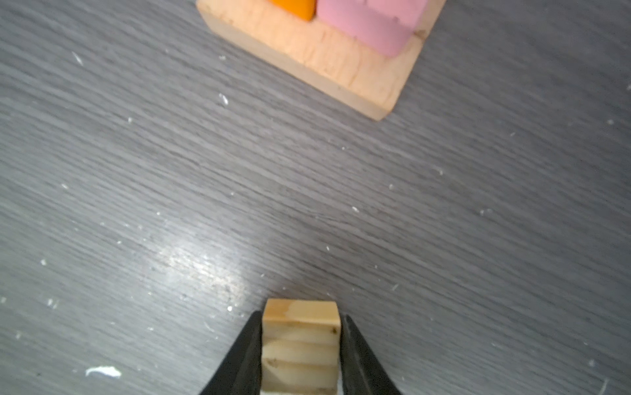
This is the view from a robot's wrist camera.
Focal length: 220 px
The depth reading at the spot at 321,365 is 8.4 centimetres.
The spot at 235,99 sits 9.0 centimetres from the camera.
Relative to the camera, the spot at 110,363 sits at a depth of 10.1 centimetres.
